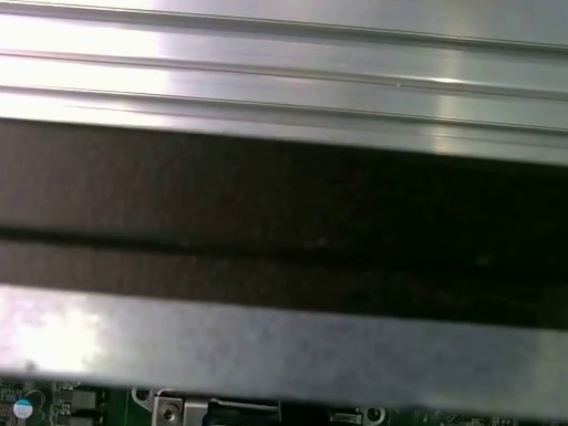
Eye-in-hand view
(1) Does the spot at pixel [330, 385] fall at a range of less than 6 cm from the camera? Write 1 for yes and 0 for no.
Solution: 1
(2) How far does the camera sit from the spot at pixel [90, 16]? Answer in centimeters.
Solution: The estimated depth of the spot at pixel [90, 16] from the camera is 20.5 cm.
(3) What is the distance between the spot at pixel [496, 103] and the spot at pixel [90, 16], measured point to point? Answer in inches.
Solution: The spot at pixel [90, 16] lies at a distance from the spot at pixel [496, 103] of about 7.7 in.
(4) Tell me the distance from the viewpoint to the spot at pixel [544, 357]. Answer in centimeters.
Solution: From where the picture was taken, the spot at pixel [544, 357] is about 3.1 cm away.
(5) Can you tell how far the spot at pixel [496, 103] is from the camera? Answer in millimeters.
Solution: The estimated depth of the spot at pixel [496, 103] from the camera is 211 mm.
